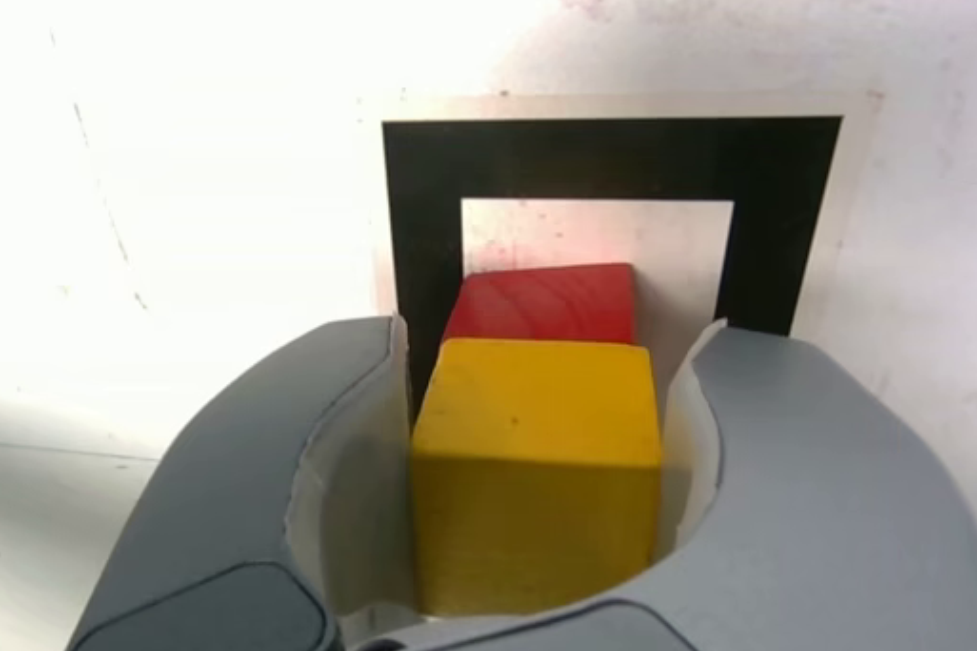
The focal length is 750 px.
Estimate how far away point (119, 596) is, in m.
0.073
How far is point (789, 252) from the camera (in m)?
0.168
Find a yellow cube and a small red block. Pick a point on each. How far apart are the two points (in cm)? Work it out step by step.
Yellow cube: pixel (524, 535), depth ≈ 11.4 cm
Small red block: pixel (576, 301), depth ≈ 16.8 cm
Difference in the image plane ≈ 4.7 cm
Depth difference = 16.8 - 11.4 = 5.4 cm
Distance = √(difference in the image plane² + depth difference²) = √(4.7² + 5.4²) = 7.2 cm
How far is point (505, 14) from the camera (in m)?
0.153
